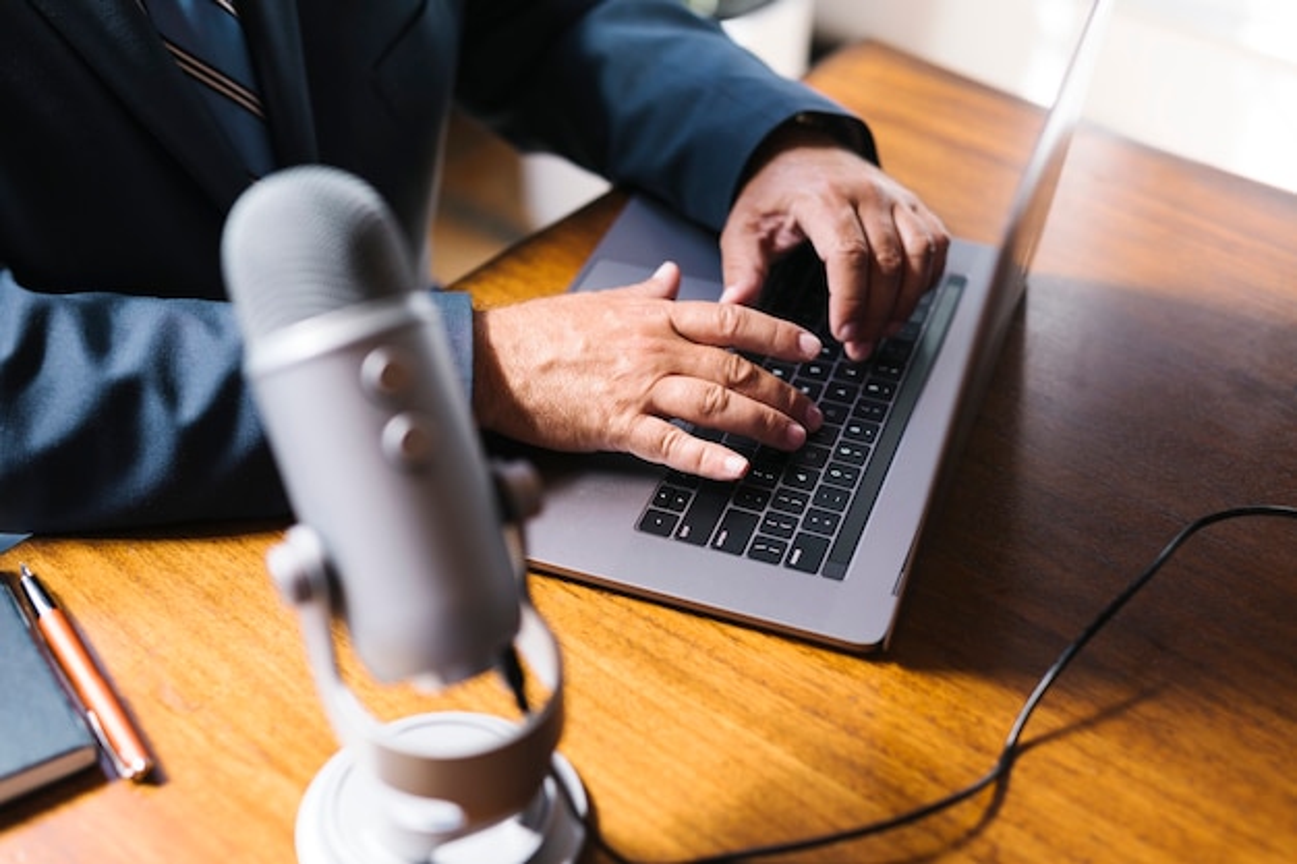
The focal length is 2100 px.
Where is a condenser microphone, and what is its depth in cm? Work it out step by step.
Pixel: (371, 427)
Endpoints: (280, 175), (458, 680)
Span in the image = √((458 − 280)² + (680 − 175)²) = 535 px
Actual span ≈ 20.8 cm
Depth = focal length × actual span ÷ span in the image = 2100 × 20.8 ÷ 535 = 81.6 cm
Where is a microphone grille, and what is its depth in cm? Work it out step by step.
Pixel: (309, 249)
Endpoints: (224, 270), (396, 226)
Span in the image = √((396 − 224)² + (270 − 226)²) = 178 px
Actual span ≈ 6.8 cm
Depth = focal length × actual span ÷ span in the image = 2100 × 6.8 ÷ 178 = 80.2 cm
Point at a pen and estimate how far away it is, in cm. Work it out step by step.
Pixel: (88, 684)
Endpoints: (21, 566), (143, 778)
Span in the image = √((143 − 21)² + (778 − 566)²) = 245 px
Actual span ≈ 11.8 cm
Depth = focal length × actual span ÷ span in the image = 2100 × 11.8 ÷ 245 = 101.1 cm
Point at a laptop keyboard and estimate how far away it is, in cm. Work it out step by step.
Pixel: (829, 461)
Endpoints: (730, 552), (945, 278)
Span in the image = √((945 − 730)² + (552 − 278)²) = 348 px
Actual span ≈ 19.1 cm
Depth = focal length × actual span ÷ span in the image = 2100 × 19.1 ÷ 348 = 115.3 cm
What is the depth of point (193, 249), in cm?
127.8
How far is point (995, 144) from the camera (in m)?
1.543
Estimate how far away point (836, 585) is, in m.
1.080
